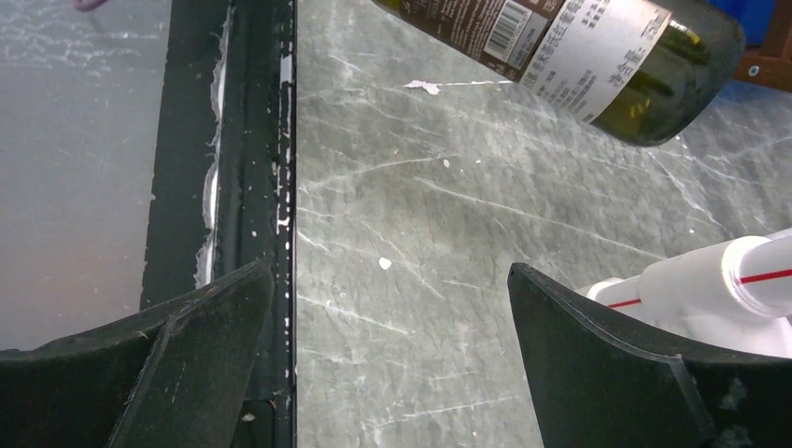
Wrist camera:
Prompt: What is the fingertip distance to the bottle, in mm? Return JSON.
Response: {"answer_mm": 152}

Prompt: How far left/right must the TCP travel to sit in line with the blue container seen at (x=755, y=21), in mm? Return JSON. Count right as positive.
Response: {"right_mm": 305}

Prompt: With 100 mm more along my pointing direction, would I still be short of the blue container? Return JSON.
Response: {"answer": true}

